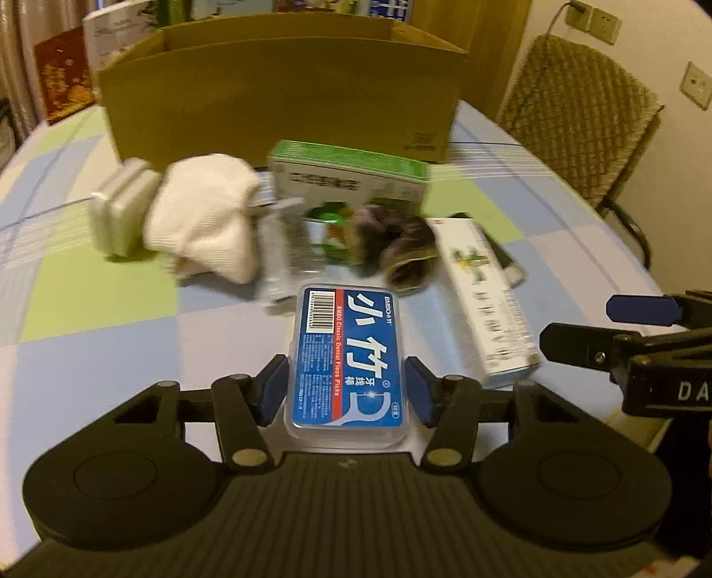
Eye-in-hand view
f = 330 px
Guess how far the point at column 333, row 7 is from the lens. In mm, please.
474 mm
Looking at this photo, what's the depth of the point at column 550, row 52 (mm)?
605 mm
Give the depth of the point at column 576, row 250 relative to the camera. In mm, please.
274 mm
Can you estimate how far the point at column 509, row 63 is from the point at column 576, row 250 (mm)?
881 mm
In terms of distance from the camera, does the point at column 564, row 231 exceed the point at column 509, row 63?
no
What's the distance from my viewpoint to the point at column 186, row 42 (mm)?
320 mm
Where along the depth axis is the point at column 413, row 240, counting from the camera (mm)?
200 mm
